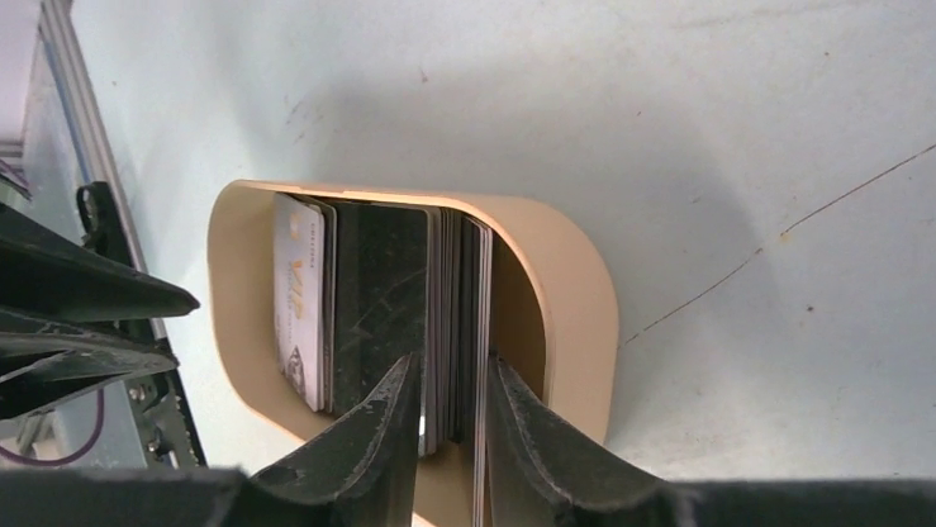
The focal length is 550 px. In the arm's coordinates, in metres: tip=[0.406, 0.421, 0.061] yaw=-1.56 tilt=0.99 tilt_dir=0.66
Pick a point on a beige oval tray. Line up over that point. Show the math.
Beige oval tray: at (555, 300)
Spot straight below the gripper: (519, 346)
Gap right in the image ≈ 0.029 m
Gap up in the image ≈ 0.021 m
Image right, in the arm's axes = (cos(yaw), sin(yaw)) = (cos(-1.56), sin(-1.56)) = (0.011, -1.000)
Image up, in the arm's axes = (-sin(yaw), cos(yaw)) = (1.000, 0.011)
Move = gap right * image right + gap up * image up = 0.029 * (0.011, -1.000) + 0.021 * (1.000, 0.011) = (0.021, -0.029) m
Target = tip + move = (0.406, 0.421) + (0.021, -0.029) = (0.427, 0.392) m
Length of the move = sqrt(0.021^2 + (-0.029)^2) = 0.036 m
Already lined up (within 0.02 m)? 0.036 >= 0.02, so no
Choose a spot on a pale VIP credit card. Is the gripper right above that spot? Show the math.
Pale VIP credit card: at (298, 221)
Spot straight below the gripper: (519, 346)
Gap right in the image ≈ -0.104 m
Gap up in the image ≈ 0.038 m
Image right, in the arm's axes = (cos(yaw), sin(yaw)) = (cos(-1.56), sin(-1.56)) = (0.011, -1.000)
Image up, in the arm's axes = (-sin(yaw), cos(yaw)) = (1.000, 0.011)
Move = gap right * image right + gap up * image up = -0.104 * (0.011, -1.000) + 0.038 * (1.000, 0.011) = (0.037, 0.104) m
Target = tip + move = (0.406, 0.421) + (0.037, 0.104) = (0.443, 0.525) m
Length of the move = sqrt(0.037^2 + 0.104^2) = 0.110 m
Lined up (within 0.02 m)? 0.110 >= 0.02, so no
